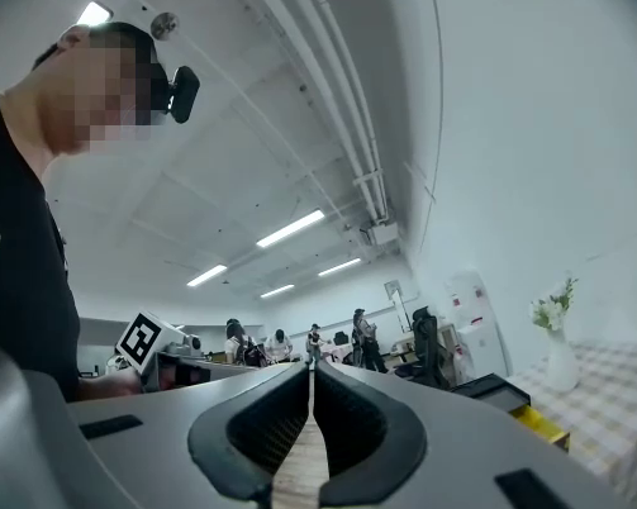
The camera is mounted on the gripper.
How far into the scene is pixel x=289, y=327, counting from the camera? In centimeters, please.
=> Depth: 557.6 centimeters.
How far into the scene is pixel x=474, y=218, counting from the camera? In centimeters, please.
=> Depth: 117.6 centimeters.
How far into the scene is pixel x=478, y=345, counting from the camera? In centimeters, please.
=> Depth: 120.4 centimeters.
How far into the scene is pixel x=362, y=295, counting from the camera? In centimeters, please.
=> Depth: 534.4 centimeters.
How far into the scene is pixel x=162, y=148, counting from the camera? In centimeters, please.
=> Depth: 199.4 centimeters.
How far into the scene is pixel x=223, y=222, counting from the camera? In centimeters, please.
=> Depth: 357.7 centimeters.
